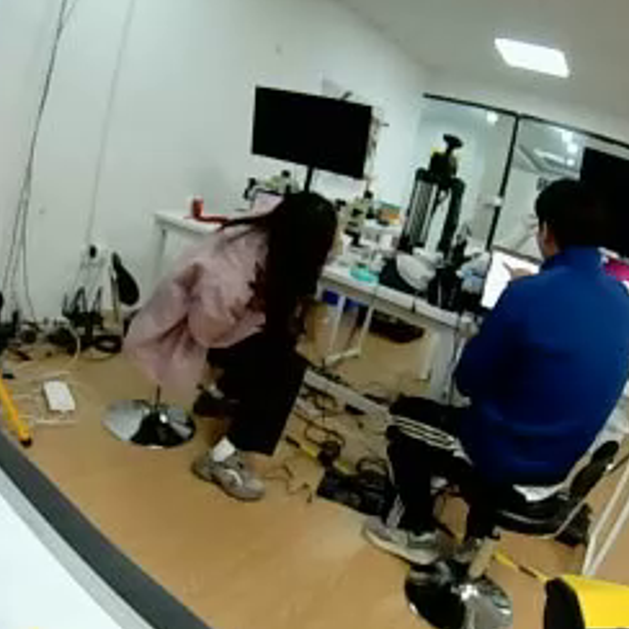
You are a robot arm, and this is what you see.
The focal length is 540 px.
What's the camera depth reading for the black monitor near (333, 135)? 233.2 cm
